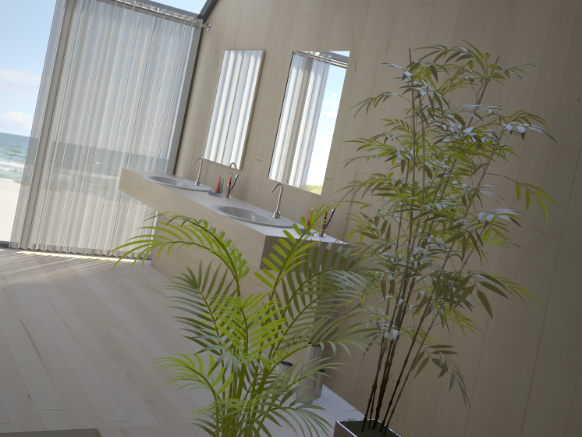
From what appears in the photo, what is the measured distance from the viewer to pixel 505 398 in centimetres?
285

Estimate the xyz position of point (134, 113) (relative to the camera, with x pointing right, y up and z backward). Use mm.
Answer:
(-1275, 853, -5554)

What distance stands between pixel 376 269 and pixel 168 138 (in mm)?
3538

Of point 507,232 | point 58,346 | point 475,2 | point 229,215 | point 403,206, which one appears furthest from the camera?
point 229,215

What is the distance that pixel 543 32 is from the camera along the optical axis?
9.28 ft

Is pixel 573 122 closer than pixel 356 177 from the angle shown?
Yes

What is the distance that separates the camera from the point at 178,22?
18.3 feet

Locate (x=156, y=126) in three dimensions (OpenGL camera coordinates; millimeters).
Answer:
(-1118, 767, -5676)

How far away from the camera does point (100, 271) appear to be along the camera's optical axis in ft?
17.3

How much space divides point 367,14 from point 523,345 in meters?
2.03

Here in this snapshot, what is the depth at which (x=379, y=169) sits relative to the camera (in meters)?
3.64

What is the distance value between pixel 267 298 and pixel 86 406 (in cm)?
142

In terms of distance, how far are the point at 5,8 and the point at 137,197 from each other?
11044 mm

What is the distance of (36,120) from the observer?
5197mm

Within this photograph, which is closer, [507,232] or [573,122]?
[573,122]

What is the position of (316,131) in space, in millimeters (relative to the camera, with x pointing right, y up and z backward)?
(155, 531, -4187)

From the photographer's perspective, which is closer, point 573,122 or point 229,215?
point 573,122

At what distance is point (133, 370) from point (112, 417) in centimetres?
55

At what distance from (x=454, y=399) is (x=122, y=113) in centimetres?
362

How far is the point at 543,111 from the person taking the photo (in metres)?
2.80

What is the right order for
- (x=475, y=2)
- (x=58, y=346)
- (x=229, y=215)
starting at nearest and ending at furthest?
(x=475, y=2) → (x=58, y=346) → (x=229, y=215)

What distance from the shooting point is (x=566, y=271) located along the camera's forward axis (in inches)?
105

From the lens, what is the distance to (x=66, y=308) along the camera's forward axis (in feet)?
13.9
